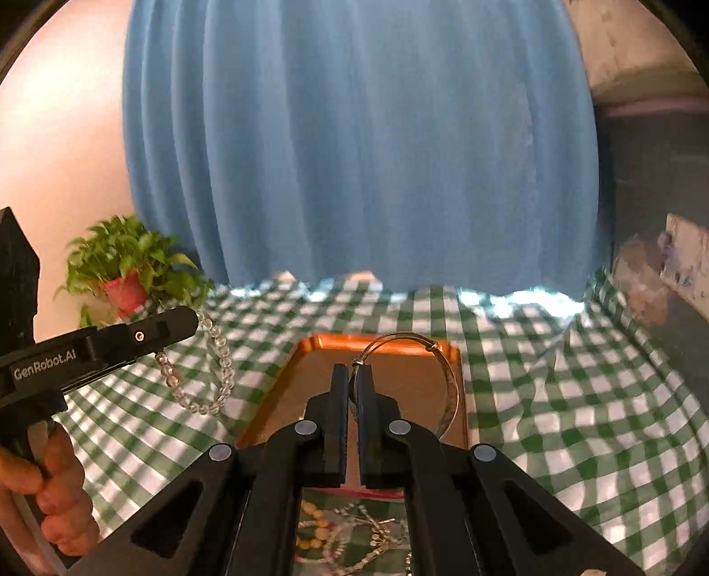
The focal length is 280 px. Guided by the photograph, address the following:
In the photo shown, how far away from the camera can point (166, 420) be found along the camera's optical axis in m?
0.298

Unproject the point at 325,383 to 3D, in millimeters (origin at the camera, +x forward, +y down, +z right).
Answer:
(371, 134, -41)

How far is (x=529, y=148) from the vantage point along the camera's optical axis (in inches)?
14.51

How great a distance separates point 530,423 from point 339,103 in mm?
627

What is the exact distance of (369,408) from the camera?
0.290ft

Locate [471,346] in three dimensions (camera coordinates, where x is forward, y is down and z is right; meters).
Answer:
(0.401, 0.090, 0.184)

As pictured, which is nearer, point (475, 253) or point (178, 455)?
point (178, 455)

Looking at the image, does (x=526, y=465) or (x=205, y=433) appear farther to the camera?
(x=205, y=433)

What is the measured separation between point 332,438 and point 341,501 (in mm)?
203

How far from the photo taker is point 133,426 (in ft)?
0.911

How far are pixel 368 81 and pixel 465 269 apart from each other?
401 mm

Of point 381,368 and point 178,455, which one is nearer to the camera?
point 178,455

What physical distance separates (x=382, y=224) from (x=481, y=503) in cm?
51.4

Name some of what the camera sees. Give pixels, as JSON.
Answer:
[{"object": "bangle", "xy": [449, 396]}, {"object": "bead bracelet", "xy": [206, 378]}, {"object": "tray", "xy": [399, 344]}]

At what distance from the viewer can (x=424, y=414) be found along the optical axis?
0.987 feet

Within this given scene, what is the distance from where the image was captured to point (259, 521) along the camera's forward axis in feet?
0.132

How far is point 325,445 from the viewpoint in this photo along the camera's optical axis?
0.072 metres

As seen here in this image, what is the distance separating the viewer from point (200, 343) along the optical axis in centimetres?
48.0
